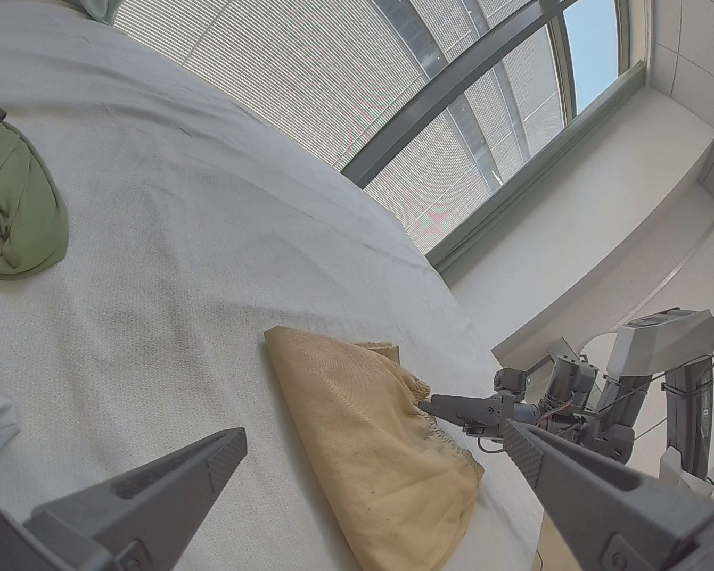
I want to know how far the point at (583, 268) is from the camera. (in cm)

about 157 centimeters

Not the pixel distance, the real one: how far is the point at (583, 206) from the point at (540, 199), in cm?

about 33 centimeters

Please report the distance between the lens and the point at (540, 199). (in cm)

about 179 centimeters

